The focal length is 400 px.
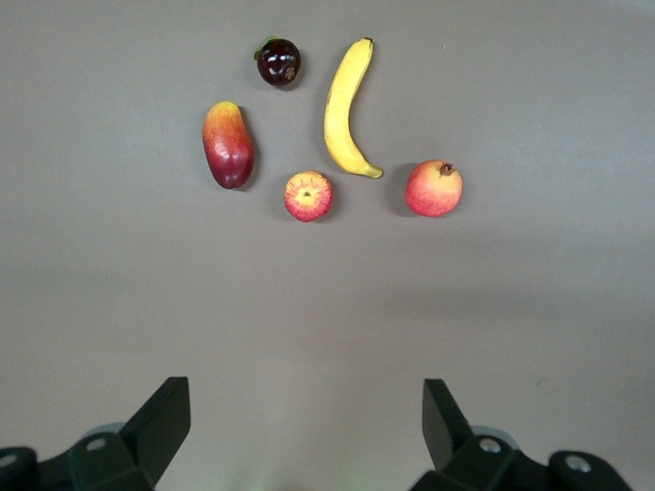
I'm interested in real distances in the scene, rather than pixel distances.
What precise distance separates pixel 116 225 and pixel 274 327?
0.30 metres

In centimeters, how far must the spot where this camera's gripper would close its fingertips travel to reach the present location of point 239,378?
54.1

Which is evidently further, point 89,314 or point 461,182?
point 89,314

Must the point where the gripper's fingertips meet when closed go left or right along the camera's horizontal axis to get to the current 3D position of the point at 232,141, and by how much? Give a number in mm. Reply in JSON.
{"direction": "left", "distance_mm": 125}

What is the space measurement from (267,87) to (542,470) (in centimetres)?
58.4

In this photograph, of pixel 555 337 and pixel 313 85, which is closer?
pixel 313 85

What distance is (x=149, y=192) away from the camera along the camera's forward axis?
616 mm

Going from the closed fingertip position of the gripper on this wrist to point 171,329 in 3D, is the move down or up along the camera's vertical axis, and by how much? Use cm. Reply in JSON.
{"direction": "down", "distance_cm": 7.0}

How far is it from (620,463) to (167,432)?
2.670ft

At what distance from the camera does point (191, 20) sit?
22.42 inches

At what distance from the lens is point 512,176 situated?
23.16 inches

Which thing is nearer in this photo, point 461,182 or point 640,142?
point 461,182

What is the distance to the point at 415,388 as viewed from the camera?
25.72 inches

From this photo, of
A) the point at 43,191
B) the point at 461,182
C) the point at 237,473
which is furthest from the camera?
the point at 237,473

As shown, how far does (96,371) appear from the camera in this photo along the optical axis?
671 millimetres

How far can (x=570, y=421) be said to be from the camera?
0.65 m

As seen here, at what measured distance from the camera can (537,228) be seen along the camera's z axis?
0.60 meters

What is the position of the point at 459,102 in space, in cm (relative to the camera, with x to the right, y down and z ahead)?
(18.6, -21.4, 57.4)

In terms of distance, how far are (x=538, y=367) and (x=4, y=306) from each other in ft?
2.90

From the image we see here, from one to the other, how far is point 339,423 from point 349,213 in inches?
14.06

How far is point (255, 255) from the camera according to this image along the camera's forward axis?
62.6cm

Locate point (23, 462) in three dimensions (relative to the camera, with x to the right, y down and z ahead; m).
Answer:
(-0.075, 0.052, 0.096)

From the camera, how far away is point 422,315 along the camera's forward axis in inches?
24.84

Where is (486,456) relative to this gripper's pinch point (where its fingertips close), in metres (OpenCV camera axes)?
(0.050, -0.010, -0.064)

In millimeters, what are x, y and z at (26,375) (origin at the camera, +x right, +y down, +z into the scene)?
(-524, 217, 676)

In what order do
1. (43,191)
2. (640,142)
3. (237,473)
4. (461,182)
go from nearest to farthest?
(461,182), (640,142), (43,191), (237,473)

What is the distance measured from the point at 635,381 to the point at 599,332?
0.10 meters
